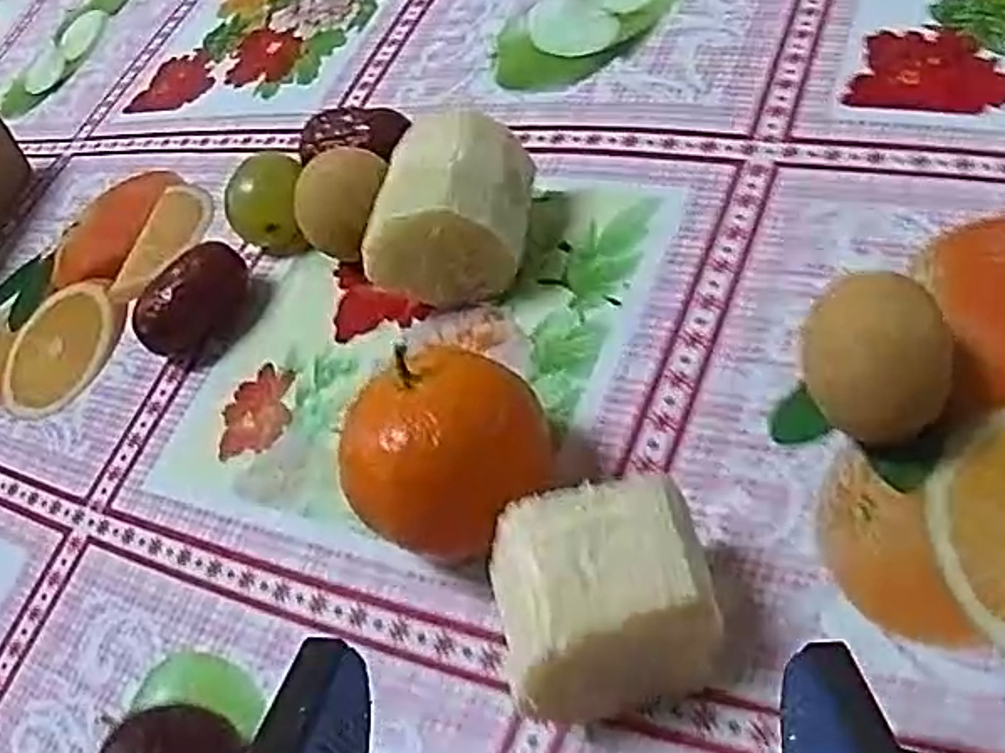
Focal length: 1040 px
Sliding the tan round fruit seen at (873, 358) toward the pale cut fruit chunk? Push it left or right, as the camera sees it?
Left
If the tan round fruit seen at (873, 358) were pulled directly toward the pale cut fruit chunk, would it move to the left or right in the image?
Left
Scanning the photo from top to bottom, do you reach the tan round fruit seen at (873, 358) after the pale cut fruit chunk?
No
